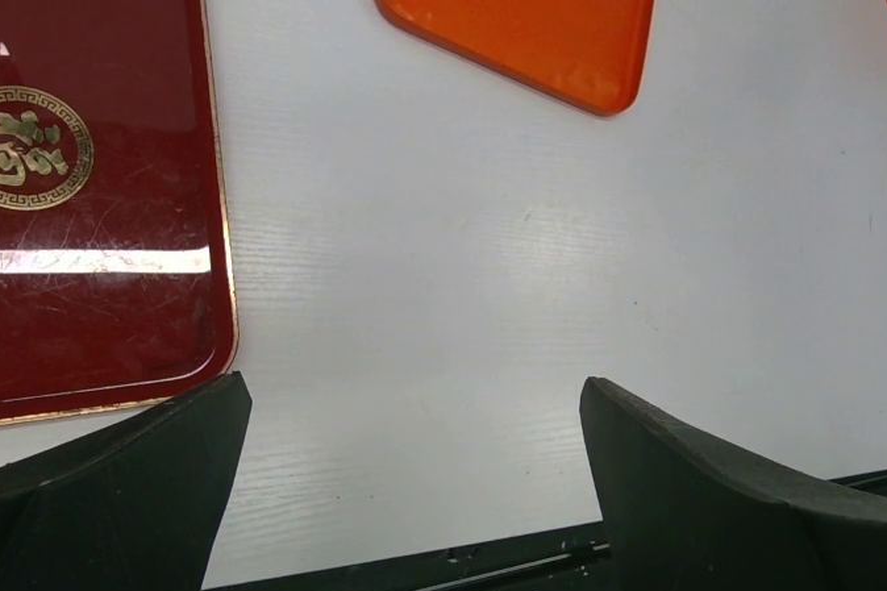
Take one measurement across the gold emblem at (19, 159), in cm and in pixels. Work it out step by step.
True size ≈ 5.4 cm
Endpoints: (19, 87), (19, 209)
Size in pixels = 209 - 87 = 122 px
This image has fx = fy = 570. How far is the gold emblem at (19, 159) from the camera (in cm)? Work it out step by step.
Depth = focal length * true size / size in pixels = 570 * 5.4 / 122 = 25.2 cm
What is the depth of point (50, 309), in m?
0.252
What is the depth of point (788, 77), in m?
0.449
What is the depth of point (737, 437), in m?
0.415
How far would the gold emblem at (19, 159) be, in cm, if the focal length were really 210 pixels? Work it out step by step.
Depth = focal length * true size / size in pixels = 210 * 5.4 / 122 = 9.3 cm
